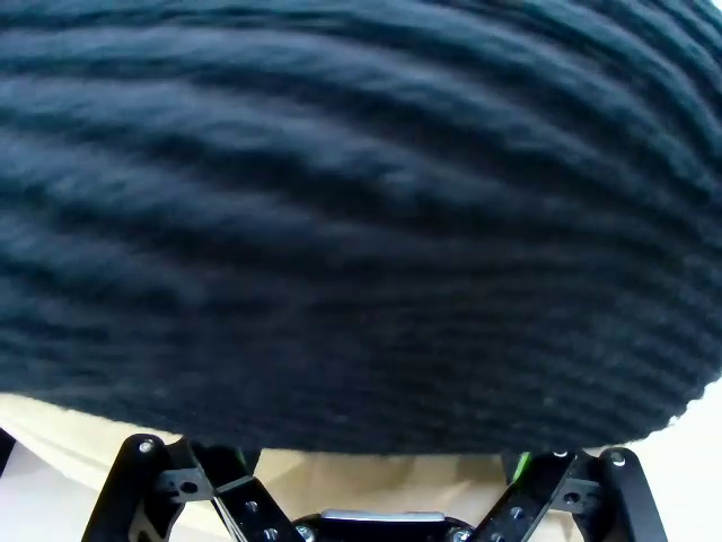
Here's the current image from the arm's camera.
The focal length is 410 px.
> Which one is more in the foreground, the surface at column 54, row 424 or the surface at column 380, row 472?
Looking at the surface at column 54, row 424 and the surface at column 380, row 472, what sits nearer the lens is the surface at column 380, row 472.
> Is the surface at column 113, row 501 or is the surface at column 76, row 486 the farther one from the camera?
Of the surface at column 113, row 501 and the surface at column 76, row 486, the more distant from the viewpoint is the surface at column 76, row 486.
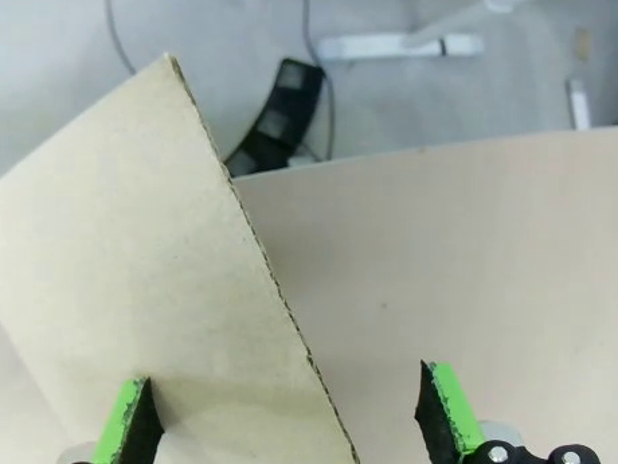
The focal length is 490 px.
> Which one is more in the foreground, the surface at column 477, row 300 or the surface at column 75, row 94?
Looking at the surface at column 477, row 300 and the surface at column 75, row 94, what sits nearer the lens is the surface at column 477, row 300.
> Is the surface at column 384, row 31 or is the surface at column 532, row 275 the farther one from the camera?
Of the surface at column 384, row 31 and the surface at column 532, row 275, the more distant from the viewpoint is the surface at column 384, row 31.
